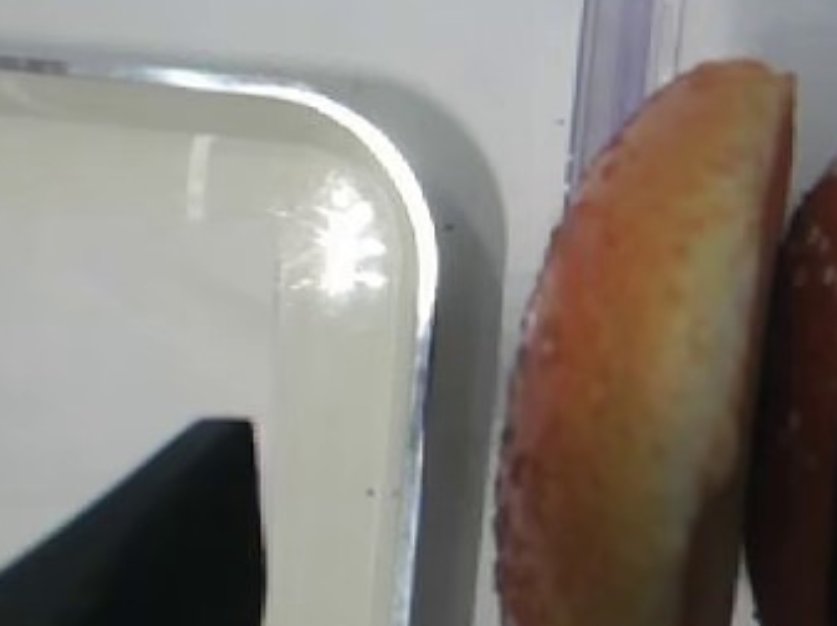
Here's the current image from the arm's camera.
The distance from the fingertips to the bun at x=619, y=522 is 1.1 centimetres.
